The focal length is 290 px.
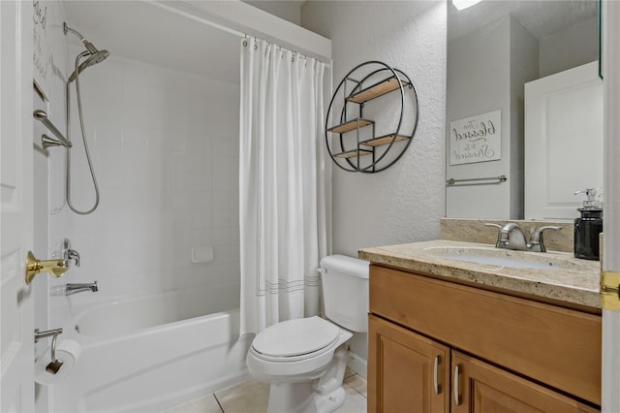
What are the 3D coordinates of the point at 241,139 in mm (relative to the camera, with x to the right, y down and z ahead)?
(-411, -405, 1732)

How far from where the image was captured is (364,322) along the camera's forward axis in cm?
151

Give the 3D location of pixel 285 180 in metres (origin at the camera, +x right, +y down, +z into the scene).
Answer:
(-0.16, -0.17, 1.86)

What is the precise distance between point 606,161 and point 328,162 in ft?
5.63

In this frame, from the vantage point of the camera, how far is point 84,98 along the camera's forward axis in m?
2.01

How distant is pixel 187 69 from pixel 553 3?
231 cm

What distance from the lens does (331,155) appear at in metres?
1.95

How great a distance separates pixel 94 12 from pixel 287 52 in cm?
108

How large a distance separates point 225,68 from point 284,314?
193 centimetres

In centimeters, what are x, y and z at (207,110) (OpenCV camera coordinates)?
(-89, -84, 250)

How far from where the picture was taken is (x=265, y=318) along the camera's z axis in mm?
1762

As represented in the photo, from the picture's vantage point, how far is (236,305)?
2.52m

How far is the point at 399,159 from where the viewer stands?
1.60m

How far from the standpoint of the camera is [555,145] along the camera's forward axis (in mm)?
1073

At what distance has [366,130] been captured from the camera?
5.90 ft

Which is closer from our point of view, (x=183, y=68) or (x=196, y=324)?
(x=196, y=324)

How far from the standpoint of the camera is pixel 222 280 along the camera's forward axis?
254 centimetres

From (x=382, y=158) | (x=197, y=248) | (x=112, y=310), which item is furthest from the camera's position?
(x=197, y=248)

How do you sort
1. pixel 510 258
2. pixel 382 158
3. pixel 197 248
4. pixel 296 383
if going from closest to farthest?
1. pixel 510 258
2. pixel 296 383
3. pixel 382 158
4. pixel 197 248

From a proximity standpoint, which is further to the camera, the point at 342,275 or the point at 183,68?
the point at 183,68

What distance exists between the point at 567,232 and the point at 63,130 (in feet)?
8.14

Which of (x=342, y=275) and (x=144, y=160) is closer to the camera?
(x=342, y=275)

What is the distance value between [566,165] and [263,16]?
1699 mm
